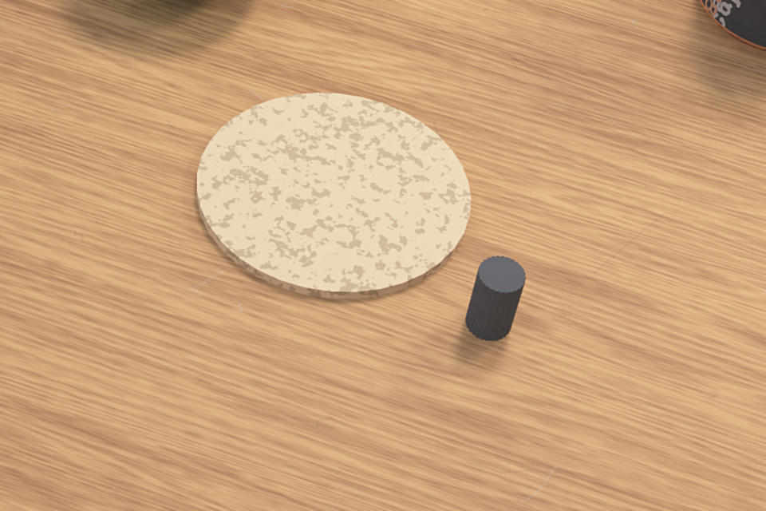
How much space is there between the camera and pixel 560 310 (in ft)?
1.679

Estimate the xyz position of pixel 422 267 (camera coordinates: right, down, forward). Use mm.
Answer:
(14, 4, 512)

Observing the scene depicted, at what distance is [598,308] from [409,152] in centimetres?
9.8

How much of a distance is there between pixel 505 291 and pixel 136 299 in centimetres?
12.9

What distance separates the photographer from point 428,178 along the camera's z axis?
543 millimetres

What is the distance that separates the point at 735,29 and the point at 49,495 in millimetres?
366

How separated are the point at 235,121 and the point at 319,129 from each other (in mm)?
33

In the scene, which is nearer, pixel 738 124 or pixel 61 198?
pixel 61 198

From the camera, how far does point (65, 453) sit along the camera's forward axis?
1.465 feet

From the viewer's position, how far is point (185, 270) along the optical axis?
50.3 centimetres

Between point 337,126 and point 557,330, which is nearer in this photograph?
point 557,330

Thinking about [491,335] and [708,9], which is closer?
[491,335]

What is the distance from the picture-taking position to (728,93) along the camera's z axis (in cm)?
60.5

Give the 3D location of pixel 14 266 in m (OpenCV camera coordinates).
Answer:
(-0.130, 0.004, 0.494)

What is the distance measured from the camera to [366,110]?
0.564 metres

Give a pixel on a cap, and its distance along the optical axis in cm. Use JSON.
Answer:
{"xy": [495, 298], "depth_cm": 48.1}

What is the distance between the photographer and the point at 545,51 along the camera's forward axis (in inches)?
23.98

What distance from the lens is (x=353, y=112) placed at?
563mm
